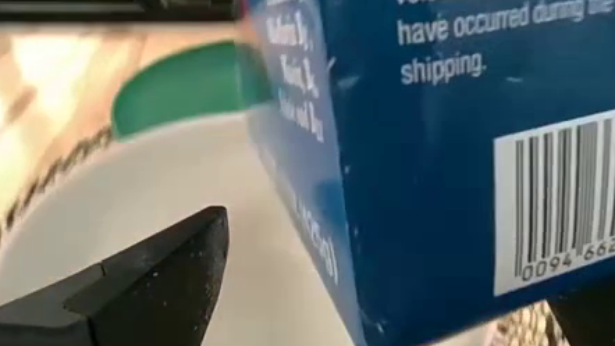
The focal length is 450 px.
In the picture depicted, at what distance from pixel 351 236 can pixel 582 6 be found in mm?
42

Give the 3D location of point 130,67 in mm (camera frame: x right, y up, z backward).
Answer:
(-201, 121, -525)

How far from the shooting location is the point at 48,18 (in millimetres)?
629

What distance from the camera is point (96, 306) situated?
0.06 m

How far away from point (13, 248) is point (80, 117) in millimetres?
298

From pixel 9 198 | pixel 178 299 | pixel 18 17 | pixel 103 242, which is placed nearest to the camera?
pixel 178 299

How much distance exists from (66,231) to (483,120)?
18.7 cm

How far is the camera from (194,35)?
60.9cm

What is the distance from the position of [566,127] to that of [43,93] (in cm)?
51.9

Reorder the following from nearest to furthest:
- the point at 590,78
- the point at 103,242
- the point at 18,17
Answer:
the point at 590,78
the point at 103,242
the point at 18,17

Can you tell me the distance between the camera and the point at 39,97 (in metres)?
0.47

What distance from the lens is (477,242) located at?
60 mm

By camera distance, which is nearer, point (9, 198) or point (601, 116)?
point (601, 116)

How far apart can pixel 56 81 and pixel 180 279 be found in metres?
0.49

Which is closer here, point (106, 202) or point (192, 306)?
point (192, 306)

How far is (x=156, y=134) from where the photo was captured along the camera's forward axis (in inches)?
9.16

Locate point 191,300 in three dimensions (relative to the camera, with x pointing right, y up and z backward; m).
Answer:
(-0.022, -0.024, -0.089)

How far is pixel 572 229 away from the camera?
0.06 m

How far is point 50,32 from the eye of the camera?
1.984 feet

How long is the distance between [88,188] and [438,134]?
191 millimetres

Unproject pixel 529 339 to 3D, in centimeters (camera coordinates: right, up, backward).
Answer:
(12.0, -9.0, -23.8)

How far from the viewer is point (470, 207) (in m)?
0.06

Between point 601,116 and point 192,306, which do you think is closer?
point 601,116
